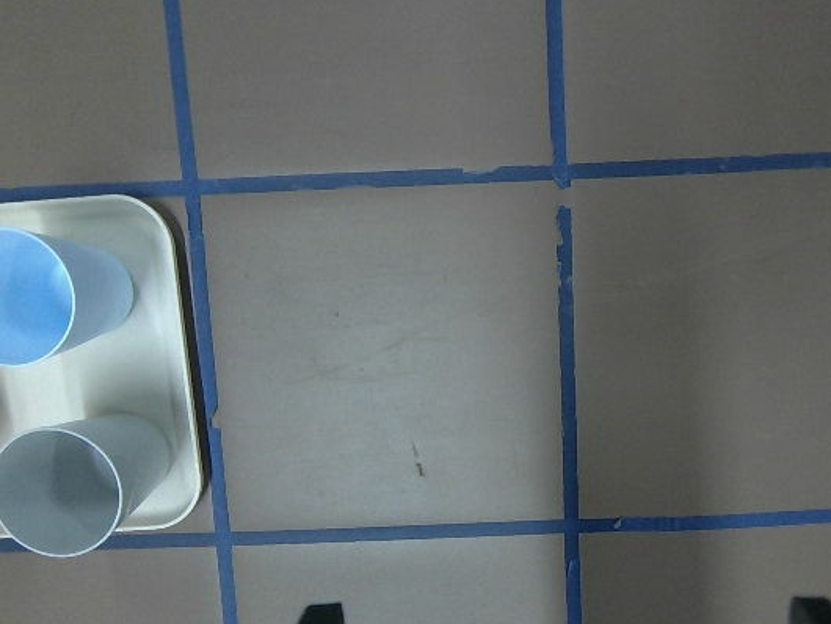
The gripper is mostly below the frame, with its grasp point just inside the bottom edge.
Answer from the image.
Relative to the end effector, the cup @ <74, 478> falls on the left.
Counting only the direction the gripper points, the cup @ <74, 478> is ahead of the jaw tips by 301 mm.
